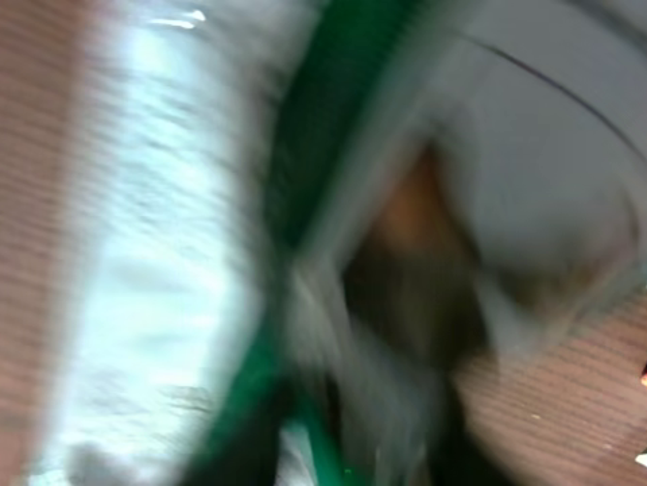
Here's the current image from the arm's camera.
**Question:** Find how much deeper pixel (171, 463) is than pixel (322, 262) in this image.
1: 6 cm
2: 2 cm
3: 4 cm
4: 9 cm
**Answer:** 3

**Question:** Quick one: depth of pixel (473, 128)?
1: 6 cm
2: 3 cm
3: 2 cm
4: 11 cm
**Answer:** 4

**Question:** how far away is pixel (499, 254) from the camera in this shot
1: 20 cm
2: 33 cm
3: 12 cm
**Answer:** 3

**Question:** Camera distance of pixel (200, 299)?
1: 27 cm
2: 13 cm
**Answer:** 2

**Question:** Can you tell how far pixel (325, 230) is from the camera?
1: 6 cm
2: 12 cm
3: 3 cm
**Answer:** 2

